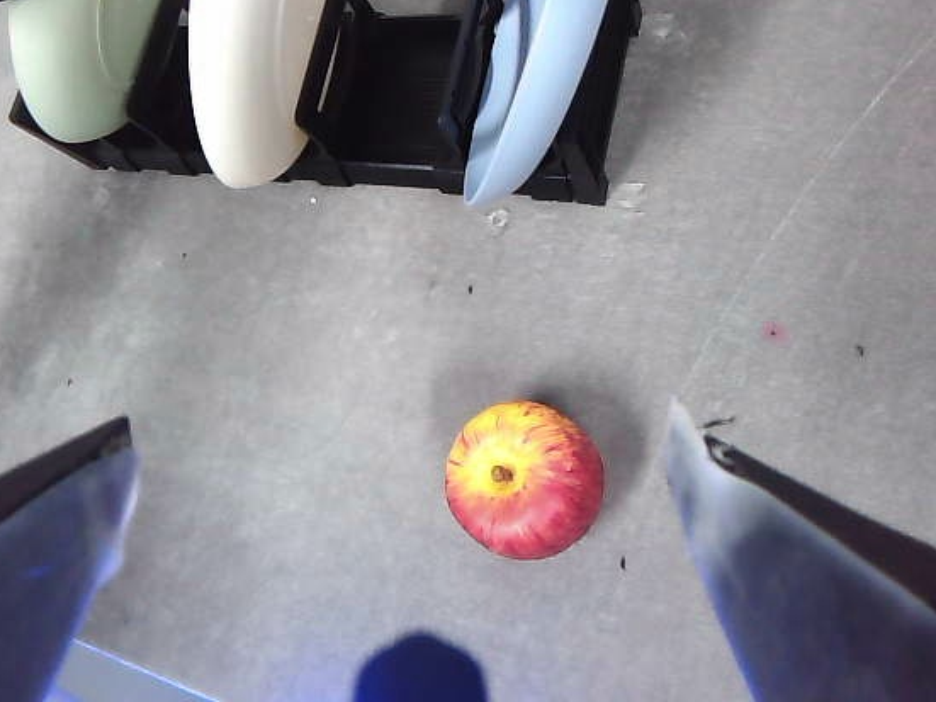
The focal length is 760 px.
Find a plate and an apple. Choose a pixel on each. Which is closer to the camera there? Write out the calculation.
Plate: pixel (80, 31), depth ≈ 40.9 cm
Apple: pixel (525, 468), depth ≈ 33.9 cm
Depths: 33.9 < 40.9
Closer: apple
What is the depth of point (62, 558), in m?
0.089
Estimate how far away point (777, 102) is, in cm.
40.5
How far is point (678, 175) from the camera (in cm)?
41.5
